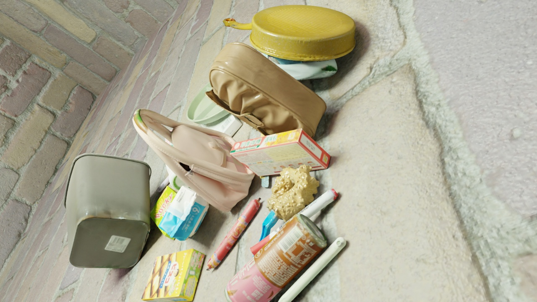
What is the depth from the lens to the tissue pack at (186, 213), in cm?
74.0
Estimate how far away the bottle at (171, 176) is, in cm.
94.9
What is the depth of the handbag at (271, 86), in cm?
65.2
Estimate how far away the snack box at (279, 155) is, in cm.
62.6
